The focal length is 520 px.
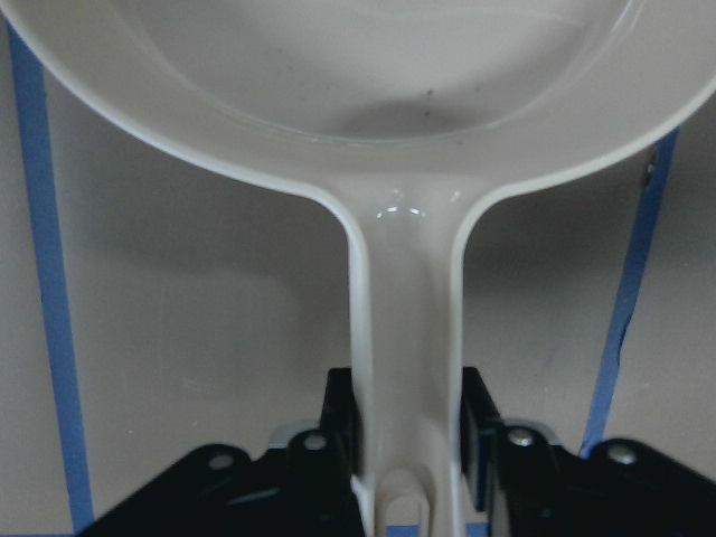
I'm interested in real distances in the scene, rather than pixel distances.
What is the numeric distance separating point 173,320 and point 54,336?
4.8 centimetres

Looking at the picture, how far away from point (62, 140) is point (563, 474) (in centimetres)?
19.2

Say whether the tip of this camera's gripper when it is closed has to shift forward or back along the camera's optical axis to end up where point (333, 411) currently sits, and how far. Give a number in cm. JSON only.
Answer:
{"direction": "back", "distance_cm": 3.3}

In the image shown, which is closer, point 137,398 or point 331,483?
point 331,483

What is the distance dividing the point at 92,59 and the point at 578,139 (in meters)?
0.139

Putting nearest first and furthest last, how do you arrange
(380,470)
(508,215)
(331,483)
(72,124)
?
(331,483)
(380,470)
(72,124)
(508,215)

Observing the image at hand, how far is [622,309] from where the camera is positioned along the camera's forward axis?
0.763 feet

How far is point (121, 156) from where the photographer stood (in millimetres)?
191

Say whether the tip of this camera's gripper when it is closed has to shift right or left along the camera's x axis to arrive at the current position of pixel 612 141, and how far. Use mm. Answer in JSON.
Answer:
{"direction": "right", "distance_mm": 57}

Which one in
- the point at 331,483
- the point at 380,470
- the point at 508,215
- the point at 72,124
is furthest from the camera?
the point at 508,215

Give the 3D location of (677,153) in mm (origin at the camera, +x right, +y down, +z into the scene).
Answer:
(127, -47, 213)

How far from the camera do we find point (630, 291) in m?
0.230

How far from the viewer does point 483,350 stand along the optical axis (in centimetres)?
23.1

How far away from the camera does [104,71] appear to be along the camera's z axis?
14.2 cm

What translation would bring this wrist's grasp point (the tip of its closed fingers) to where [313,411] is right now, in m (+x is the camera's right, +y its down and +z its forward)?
(-0.035, 0.025, 0.073)

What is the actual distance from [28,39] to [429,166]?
4.26 inches

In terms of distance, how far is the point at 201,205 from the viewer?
20.0 centimetres

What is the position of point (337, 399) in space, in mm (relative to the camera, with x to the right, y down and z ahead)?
(-8, 34, 133)

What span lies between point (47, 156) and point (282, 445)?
14.8cm

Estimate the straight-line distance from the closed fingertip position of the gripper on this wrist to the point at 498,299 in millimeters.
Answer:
83

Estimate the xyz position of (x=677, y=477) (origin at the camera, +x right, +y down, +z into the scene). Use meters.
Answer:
(0.057, 0.039, 0.096)

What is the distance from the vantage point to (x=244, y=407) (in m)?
0.228

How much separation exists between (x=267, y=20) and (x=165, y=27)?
3.3 cm

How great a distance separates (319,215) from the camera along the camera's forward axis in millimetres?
206

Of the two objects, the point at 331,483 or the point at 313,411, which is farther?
the point at 313,411

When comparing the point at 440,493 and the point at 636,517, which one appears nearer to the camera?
the point at 636,517

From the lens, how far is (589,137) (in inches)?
6.12
